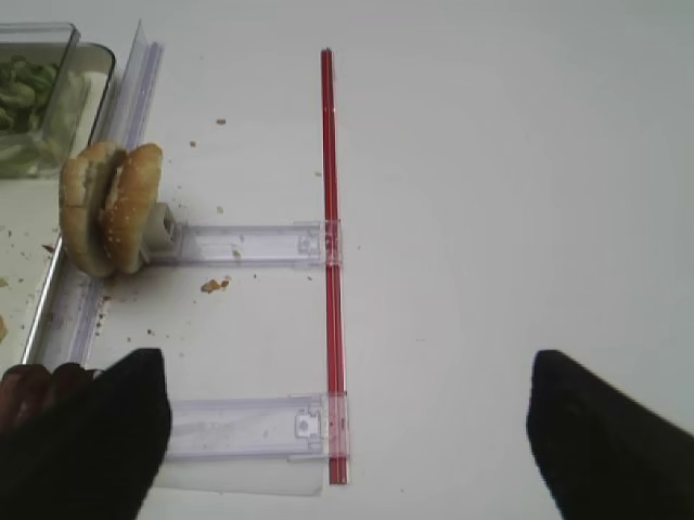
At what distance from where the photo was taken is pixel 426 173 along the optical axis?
17.41 inches

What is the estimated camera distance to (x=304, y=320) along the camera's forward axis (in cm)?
36.3

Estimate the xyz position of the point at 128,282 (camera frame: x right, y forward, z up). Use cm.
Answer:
(-15.5, 37.3, -2.7)

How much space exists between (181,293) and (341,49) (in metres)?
0.297

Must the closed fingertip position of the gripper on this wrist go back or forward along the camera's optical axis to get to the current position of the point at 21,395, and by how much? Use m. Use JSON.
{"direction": "forward", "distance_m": 0.145}

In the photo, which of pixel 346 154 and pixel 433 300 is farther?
pixel 346 154

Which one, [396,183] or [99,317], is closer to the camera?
[99,317]

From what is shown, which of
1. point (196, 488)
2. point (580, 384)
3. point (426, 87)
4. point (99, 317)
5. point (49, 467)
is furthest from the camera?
point (426, 87)

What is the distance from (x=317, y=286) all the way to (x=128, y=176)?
0.143m

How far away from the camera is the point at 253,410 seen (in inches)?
12.90

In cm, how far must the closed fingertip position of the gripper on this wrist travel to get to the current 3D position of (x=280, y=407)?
22.5

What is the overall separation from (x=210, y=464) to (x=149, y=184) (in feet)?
0.556

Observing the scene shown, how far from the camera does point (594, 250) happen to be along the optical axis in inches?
16.03

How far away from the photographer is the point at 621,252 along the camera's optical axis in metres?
0.407

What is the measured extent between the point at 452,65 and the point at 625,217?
21.6 cm

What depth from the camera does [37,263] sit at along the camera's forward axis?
375 mm

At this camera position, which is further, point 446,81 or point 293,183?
point 446,81

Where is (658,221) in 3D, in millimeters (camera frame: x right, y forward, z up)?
(246, 425, 18)

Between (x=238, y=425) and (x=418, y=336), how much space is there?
129mm

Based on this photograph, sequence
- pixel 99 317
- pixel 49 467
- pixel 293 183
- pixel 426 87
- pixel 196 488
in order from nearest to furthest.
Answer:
pixel 49 467 → pixel 196 488 → pixel 99 317 → pixel 293 183 → pixel 426 87

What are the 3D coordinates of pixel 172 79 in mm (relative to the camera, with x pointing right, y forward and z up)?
(-163, 490, 151)

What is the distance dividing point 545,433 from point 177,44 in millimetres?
514

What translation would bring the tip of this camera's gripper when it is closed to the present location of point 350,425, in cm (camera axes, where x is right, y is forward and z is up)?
(0.1, 20.7, -7.9)

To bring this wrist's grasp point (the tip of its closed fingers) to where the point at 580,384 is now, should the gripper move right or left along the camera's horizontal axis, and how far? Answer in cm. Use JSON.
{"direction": "right", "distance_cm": 4.3}

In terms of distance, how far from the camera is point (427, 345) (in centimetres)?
35.8

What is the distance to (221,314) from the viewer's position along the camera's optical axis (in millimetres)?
362

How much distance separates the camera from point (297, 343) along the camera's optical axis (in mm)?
353
